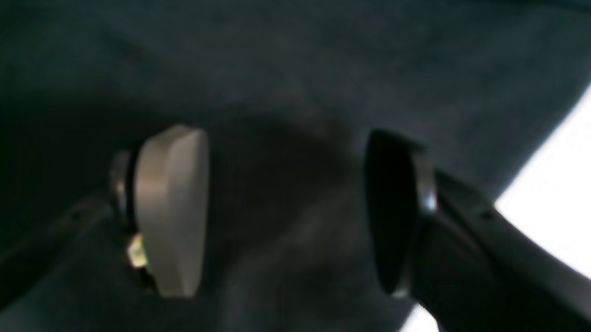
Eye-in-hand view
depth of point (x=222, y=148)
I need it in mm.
About 119 mm from the camera.
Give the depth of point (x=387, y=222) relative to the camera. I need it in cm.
Approximately 9.3 cm.
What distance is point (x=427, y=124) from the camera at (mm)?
It's roughly 120 mm from the lens.
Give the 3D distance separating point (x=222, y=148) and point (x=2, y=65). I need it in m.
About 0.078 m, straight-line.
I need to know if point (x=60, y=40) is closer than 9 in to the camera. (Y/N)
Y
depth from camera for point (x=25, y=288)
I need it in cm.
It's about 5.8 cm away.
